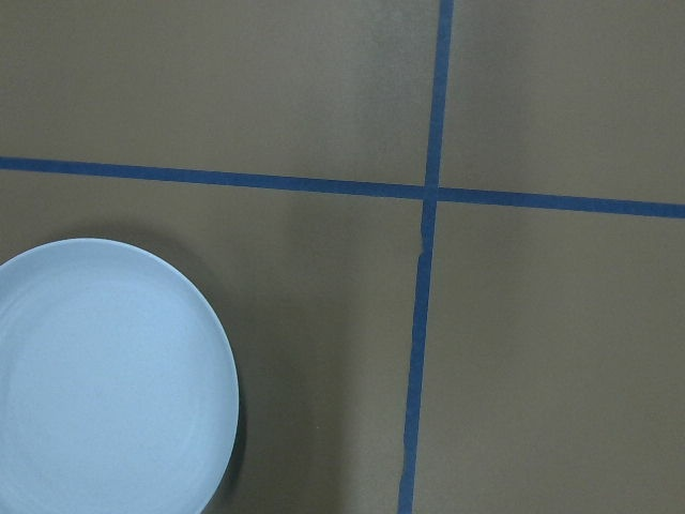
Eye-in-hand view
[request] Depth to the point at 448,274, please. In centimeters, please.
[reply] 35.9 centimeters
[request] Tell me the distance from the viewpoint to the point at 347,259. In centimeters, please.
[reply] 36.5 centimeters
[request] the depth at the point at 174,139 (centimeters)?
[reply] 38.2 centimeters
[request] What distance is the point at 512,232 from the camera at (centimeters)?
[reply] 35.7 centimeters
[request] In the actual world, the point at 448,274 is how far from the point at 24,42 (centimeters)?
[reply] 38.6 centimeters
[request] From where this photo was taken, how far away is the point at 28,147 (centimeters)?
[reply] 39.2 centimeters
